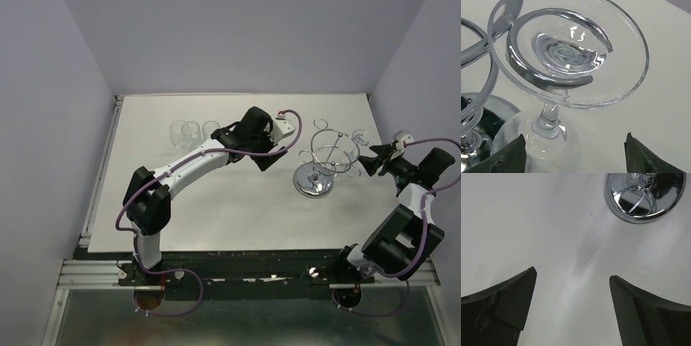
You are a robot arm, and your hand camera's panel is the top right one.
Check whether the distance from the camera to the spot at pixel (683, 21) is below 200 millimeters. No.
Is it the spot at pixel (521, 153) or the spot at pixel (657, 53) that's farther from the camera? The spot at pixel (657, 53).
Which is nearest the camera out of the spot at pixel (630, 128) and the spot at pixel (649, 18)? The spot at pixel (630, 128).
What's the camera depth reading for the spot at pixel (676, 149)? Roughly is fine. 355 millimeters.
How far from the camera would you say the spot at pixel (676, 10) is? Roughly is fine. 533 millimeters.
